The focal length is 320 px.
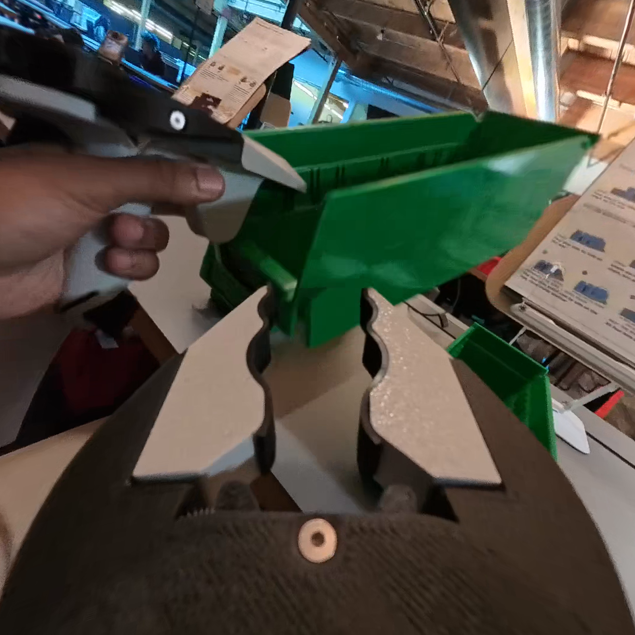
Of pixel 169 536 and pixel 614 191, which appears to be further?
pixel 614 191

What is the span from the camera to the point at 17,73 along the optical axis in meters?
0.116

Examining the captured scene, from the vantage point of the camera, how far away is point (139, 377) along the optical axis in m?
0.956

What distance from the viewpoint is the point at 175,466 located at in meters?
0.064

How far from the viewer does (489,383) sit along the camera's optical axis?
1.473ft

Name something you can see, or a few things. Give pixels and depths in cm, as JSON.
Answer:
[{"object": "stand", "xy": [622, 244], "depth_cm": 50.1}]

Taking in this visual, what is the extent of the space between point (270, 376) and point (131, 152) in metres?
0.221

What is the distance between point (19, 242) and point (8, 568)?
0.240 m

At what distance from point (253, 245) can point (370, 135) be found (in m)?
0.132

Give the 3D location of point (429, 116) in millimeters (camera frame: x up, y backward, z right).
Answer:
(167, -268, 93)

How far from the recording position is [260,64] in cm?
105.9

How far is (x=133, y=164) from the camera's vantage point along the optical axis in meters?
0.144

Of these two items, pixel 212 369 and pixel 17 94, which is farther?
pixel 17 94

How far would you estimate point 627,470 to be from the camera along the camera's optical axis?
0.531 metres

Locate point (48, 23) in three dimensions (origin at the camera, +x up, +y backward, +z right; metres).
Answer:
(3.547, -3.907, -3.246)

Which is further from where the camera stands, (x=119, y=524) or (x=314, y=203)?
(x=314, y=203)

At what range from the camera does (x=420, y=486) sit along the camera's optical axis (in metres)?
0.065

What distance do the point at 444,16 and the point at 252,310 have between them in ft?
21.900
